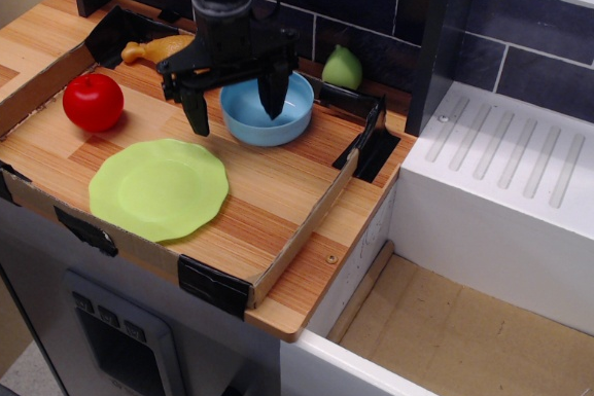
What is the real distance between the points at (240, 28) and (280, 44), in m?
0.041
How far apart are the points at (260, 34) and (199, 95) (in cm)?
6.3
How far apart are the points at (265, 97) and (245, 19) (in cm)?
9.9
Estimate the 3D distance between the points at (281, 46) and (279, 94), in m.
0.041
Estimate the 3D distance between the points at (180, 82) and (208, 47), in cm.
3.2
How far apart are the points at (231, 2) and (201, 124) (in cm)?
10.9
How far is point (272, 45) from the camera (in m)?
0.441
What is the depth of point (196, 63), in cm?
43.2
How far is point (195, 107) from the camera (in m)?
0.449
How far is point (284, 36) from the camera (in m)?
0.446
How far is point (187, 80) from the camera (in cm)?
43.9
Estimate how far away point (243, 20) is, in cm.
39.6
